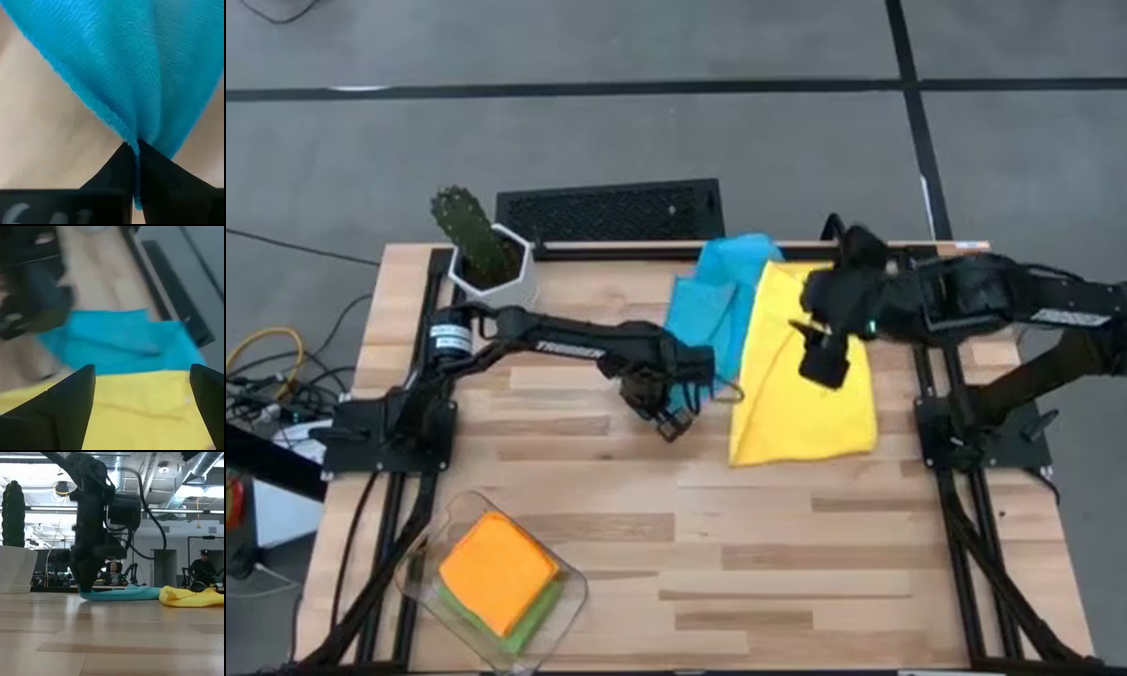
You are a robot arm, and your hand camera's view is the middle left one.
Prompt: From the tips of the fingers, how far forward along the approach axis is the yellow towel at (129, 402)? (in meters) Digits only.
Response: 0.257

